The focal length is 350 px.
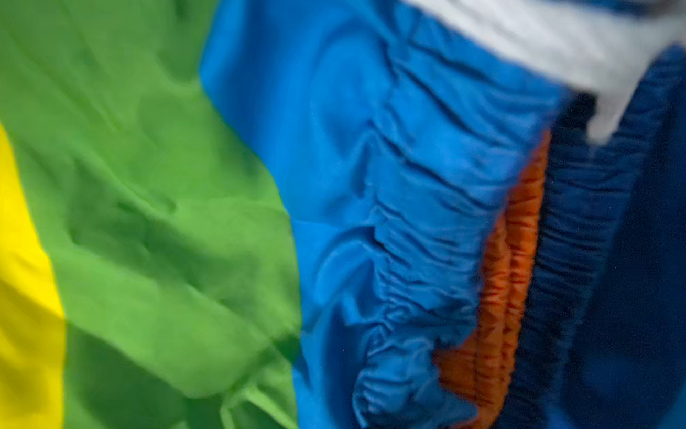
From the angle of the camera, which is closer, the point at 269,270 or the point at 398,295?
the point at 398,295

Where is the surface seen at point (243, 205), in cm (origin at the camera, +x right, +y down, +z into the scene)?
(-2.7, -0.2, 10.4)

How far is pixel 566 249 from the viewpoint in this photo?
0.284 ft

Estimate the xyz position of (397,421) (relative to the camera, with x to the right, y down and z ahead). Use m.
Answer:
(0.014, 0.049, 0.085)

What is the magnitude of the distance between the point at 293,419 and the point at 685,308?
125 millimetres

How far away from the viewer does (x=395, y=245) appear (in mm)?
86

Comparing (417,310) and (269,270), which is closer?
(417,310)

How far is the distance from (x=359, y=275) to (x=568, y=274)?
5.8 centimetres

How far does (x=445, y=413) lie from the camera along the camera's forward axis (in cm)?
8.6

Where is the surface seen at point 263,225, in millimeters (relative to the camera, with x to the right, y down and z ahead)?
(-22, 3, 105)

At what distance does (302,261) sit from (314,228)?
1.1cm

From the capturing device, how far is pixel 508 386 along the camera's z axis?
9.9 cm

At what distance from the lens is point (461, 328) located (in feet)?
0.28

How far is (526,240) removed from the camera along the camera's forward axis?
0.279 feet

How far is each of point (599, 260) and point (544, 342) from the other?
0.03 meters

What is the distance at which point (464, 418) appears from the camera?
0.288 ft

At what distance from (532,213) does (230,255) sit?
0.09 metres

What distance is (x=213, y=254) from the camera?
0.11m

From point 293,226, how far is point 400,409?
0.05 meters

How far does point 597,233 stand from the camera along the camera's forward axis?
0.272ft
